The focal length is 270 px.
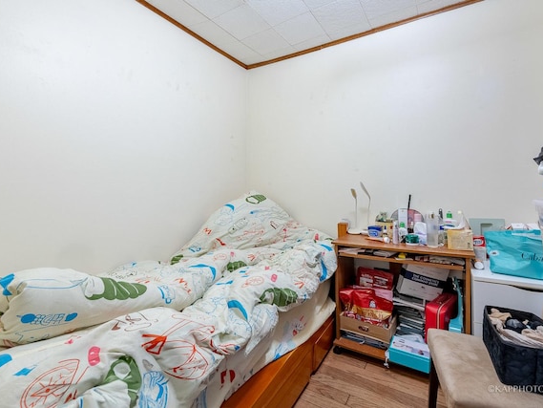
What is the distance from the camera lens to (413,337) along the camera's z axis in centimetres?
172

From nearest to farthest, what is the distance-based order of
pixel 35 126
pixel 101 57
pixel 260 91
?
pixel 35 126
pixel 101 57
pixel 260 91

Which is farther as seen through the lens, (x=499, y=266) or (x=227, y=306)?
(x=499, y=266)

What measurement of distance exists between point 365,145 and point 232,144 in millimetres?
1185

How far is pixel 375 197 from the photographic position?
2161mm

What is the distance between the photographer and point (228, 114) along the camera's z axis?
2.51 metres

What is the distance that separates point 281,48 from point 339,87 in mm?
622

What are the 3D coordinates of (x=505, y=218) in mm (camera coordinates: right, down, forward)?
(1494, 91, 1795)

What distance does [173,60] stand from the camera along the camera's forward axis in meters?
1.97

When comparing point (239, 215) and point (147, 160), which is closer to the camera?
point (147, 160)

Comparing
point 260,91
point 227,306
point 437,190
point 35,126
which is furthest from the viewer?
point 260,91

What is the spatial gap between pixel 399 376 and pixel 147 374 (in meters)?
1.52

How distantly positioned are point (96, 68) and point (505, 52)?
8.23 ft

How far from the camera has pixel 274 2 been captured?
1.80 meters

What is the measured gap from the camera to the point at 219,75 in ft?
7.83

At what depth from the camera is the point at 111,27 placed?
159 cm

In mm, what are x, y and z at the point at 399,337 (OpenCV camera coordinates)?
(802, 841, 1737)

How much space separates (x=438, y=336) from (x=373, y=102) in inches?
65.6

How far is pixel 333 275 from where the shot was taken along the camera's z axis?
1999 millimetres

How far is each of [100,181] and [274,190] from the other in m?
1.48

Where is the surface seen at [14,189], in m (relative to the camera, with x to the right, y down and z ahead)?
(-1.22, -0.07, 1.23)

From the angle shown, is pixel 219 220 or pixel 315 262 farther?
pixel 219 220

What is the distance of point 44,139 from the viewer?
1.32 metres
